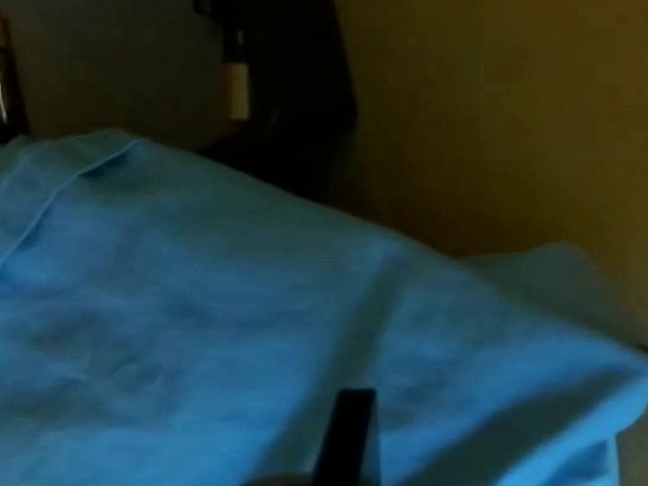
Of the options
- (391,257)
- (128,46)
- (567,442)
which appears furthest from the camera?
(128,46)

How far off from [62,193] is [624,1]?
132 millimetres

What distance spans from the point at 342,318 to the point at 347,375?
1.2cm

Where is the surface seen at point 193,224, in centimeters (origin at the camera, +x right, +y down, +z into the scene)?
(-2.7, -0.4, 19.3)

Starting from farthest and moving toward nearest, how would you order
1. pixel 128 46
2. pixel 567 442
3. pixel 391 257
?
pixel 128 46 → pixel 391 257 → pixel 567 442

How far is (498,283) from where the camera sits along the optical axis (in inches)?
6.98

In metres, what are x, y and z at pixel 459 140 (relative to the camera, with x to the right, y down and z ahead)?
(0.034, -0.026, 0.219)

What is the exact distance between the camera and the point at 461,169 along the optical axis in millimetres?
219

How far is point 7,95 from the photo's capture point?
1.061ft

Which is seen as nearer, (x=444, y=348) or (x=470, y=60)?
(x=444, y=348)

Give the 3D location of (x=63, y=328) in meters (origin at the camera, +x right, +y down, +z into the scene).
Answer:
(-0.057, 0.019, 0.202)

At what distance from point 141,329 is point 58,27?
0.514 feet

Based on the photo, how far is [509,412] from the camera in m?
0.163

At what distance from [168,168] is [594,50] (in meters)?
0.100

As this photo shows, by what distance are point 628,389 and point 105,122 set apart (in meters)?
0.201

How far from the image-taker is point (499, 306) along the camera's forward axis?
0.169 metres

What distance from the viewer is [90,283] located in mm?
200

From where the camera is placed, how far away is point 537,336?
0.165 metres

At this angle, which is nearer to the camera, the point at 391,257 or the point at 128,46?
the point at 391,257

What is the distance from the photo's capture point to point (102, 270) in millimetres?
199

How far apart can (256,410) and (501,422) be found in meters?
0.054

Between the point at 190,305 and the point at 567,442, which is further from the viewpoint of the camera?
the point at 190,305

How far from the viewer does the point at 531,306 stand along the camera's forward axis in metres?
0.169
